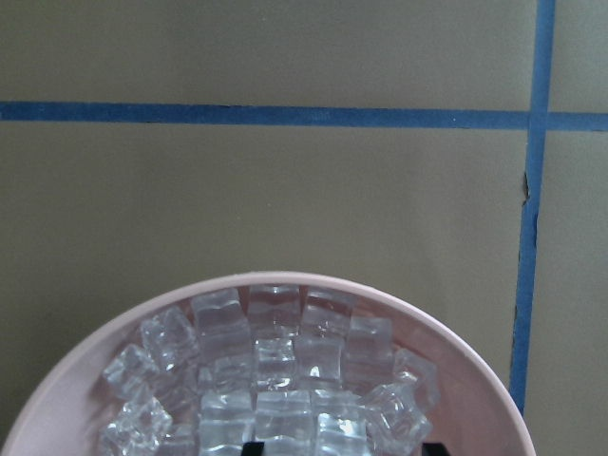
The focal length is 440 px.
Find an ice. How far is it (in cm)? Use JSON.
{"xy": [131, 368], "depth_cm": 19.3}
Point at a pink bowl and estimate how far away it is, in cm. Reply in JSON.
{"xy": [476, 418], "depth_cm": 18.8}
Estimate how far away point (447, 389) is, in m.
0.205
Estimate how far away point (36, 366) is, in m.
0.245
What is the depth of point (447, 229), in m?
0.249
